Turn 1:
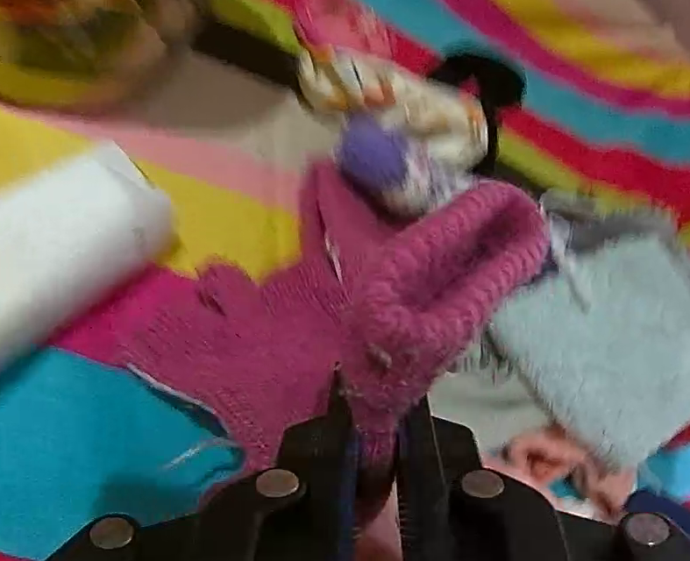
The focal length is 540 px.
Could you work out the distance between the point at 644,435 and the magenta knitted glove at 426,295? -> approx. 0.190 m
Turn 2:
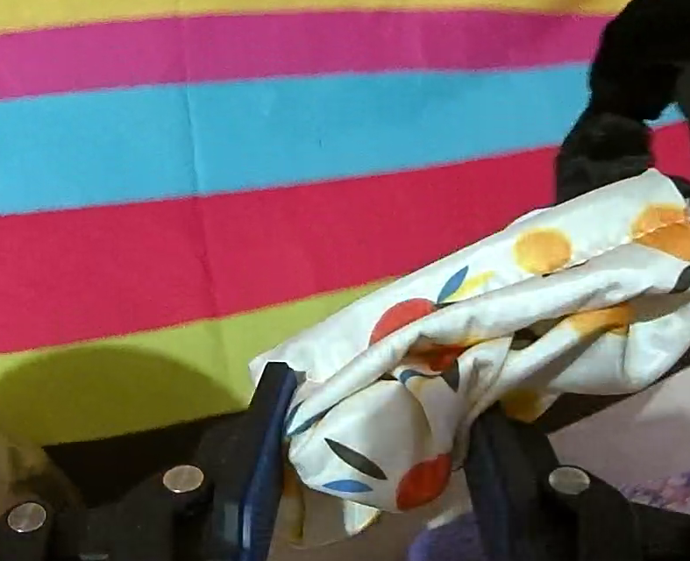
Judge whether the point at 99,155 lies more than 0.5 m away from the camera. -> no
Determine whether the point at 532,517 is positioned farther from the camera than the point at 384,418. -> no
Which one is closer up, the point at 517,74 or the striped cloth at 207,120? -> the striped cloth at 207,120
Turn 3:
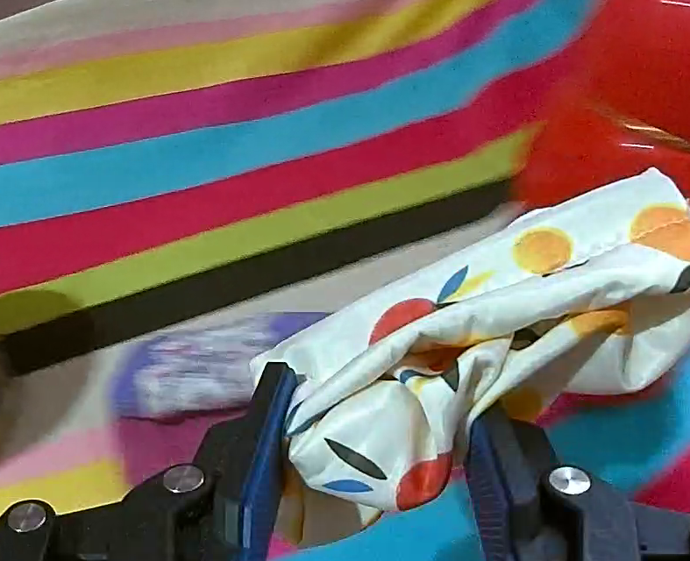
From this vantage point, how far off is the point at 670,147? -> approx. 0.196 m
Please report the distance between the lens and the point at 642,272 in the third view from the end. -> approx. 0.228 m
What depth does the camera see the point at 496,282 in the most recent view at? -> approx. 0.105 m
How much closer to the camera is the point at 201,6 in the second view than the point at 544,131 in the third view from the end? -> 0.211 m
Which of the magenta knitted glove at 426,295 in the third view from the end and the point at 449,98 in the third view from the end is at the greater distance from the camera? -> the point at 449,98 in the third view from the end
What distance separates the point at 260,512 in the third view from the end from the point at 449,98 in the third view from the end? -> approx. 0.270 m
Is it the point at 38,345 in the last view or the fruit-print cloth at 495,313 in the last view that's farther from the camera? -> the point at 38,345 in the last view
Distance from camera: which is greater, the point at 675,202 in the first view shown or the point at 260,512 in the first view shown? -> the point at 675,202 in the first view shown
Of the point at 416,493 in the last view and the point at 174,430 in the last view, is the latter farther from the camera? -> yes
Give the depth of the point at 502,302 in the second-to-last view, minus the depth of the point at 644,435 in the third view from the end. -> -0.117 m
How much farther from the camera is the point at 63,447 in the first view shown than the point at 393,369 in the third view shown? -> 0.039 m
